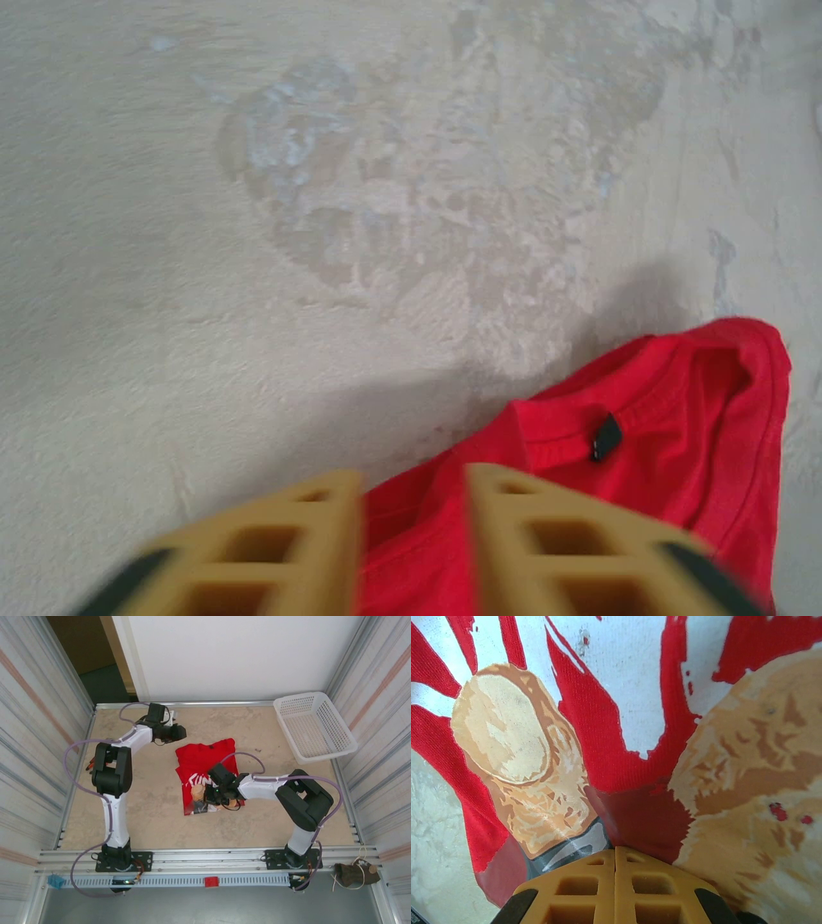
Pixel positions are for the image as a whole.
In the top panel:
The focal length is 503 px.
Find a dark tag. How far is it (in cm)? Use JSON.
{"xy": [605, 435], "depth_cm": 19.6}
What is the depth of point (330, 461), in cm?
15.5
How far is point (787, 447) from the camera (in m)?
0.326
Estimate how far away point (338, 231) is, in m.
0.163
